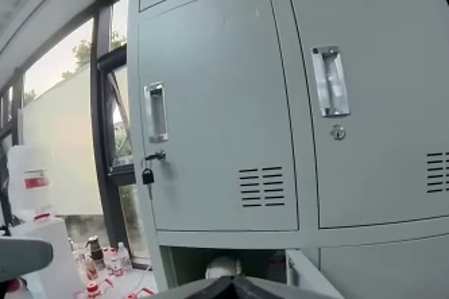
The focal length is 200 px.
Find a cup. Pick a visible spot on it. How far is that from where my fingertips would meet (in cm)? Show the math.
Where the fingertips would meet: at (222, 273), depth ≈ 10.7 cm
Cup: at (220, 267), depth ≈ 42.3 cm
Ahead = object depth − fingertip depth = 42.3 − 10.7 = 31.6 cm
Right of the fingertips ≈ -2.4 cm
Down from the fingertips ≈ 14.3 cm
Straight-line distance = √(ahead² + right² + down²) = √(31.6² + (-2.4)² + 14.3²) = 34.8 cm
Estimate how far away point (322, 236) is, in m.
0.293
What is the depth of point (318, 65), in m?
0.264
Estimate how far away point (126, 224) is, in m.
1.405
